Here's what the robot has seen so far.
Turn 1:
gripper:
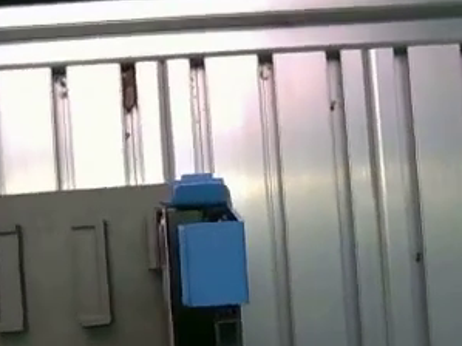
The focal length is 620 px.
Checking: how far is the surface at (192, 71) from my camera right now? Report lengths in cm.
37.2 centimeters
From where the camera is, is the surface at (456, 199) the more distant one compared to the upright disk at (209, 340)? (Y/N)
Y
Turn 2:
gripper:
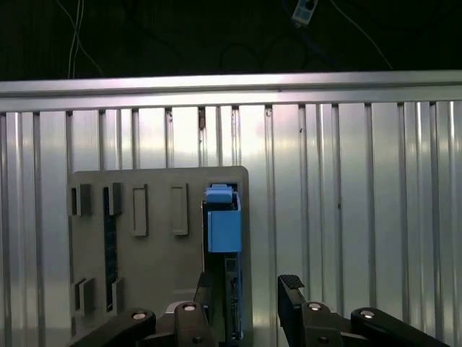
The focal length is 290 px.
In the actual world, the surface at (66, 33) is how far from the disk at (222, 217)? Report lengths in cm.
135.6 centimeters
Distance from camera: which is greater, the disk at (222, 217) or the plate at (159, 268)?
the plate
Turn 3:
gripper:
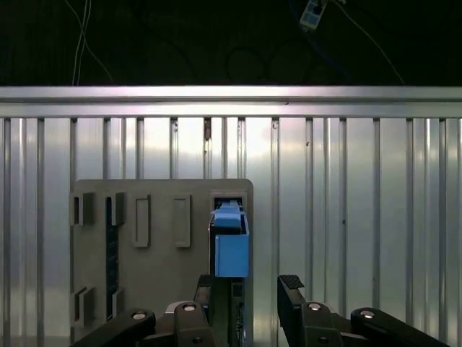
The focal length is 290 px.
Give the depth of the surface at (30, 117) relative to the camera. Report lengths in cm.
34.2 centimeters
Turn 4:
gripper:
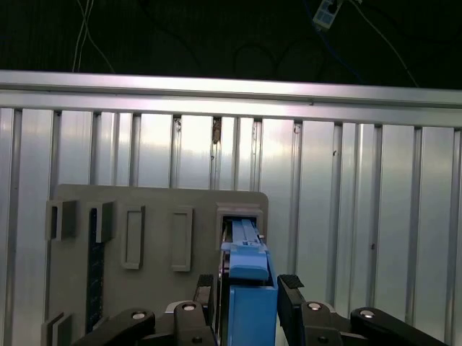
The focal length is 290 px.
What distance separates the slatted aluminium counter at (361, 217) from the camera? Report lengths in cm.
28.3 centimeters
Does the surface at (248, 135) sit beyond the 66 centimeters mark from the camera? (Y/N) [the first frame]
N
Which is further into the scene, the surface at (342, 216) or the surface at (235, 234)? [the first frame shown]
the surface at (342, 216)
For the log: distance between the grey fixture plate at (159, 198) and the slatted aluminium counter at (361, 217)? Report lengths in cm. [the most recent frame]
19.9 centimeters
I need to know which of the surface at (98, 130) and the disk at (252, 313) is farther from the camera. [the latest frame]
the surface at (98, 130)
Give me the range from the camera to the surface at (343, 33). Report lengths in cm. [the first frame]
37.8 centimeters
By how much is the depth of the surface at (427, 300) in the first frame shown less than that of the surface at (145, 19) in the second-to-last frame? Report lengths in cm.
81.0 centimeters
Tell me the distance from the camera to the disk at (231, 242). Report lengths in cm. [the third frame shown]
17.7 centimeters
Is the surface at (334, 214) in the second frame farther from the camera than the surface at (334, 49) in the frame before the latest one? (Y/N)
N
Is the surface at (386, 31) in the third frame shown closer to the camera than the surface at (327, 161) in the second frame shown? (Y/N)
N
